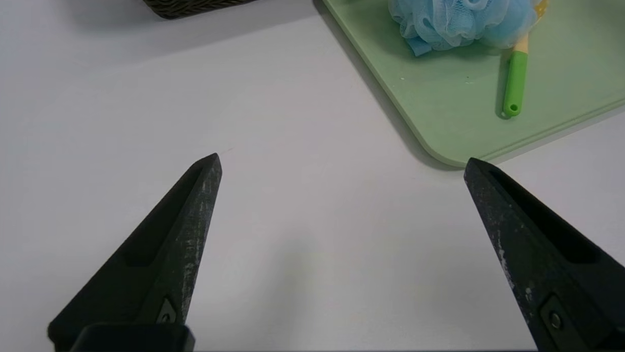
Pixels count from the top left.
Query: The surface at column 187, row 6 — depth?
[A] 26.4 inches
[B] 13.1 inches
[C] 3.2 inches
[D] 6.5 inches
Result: B
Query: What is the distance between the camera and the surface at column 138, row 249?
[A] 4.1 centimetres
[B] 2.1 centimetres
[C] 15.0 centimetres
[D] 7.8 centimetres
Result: D
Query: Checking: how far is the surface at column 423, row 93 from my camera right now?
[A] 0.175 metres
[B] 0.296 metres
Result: B
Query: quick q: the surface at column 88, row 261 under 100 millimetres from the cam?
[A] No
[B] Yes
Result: A
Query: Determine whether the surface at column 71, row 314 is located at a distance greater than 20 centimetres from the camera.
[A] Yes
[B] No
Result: B
